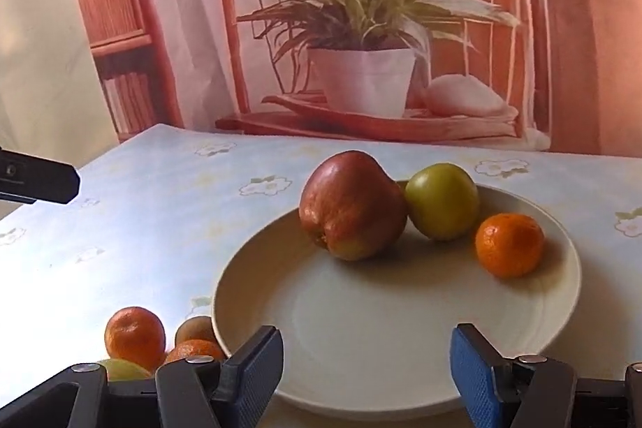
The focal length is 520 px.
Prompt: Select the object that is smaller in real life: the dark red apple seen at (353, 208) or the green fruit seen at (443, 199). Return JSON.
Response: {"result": "green fruit"}

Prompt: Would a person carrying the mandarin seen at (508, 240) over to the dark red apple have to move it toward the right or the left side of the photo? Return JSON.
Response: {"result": "left"}

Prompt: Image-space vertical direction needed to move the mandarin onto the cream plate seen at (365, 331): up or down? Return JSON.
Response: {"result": "down"}

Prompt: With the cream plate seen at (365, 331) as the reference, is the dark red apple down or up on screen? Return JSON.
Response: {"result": "up"}

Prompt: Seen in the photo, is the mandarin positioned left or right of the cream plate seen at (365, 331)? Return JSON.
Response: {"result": "right"}

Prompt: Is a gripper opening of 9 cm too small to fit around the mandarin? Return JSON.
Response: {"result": false}

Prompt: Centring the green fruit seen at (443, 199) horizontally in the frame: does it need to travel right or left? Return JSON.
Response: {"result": "left"}

